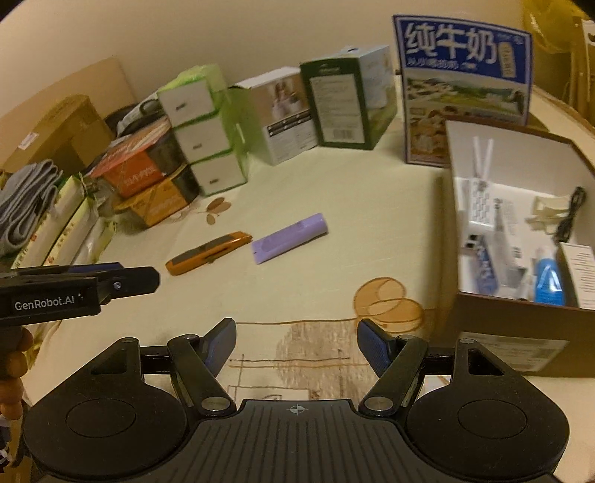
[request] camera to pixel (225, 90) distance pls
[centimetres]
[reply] 53.6
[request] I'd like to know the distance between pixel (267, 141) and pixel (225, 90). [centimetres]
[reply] 17.0
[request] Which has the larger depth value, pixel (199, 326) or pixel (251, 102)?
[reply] pixel (251, 102)
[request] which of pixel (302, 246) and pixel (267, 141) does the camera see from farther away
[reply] pixel (267, 141)
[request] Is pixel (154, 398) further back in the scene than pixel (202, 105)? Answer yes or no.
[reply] No
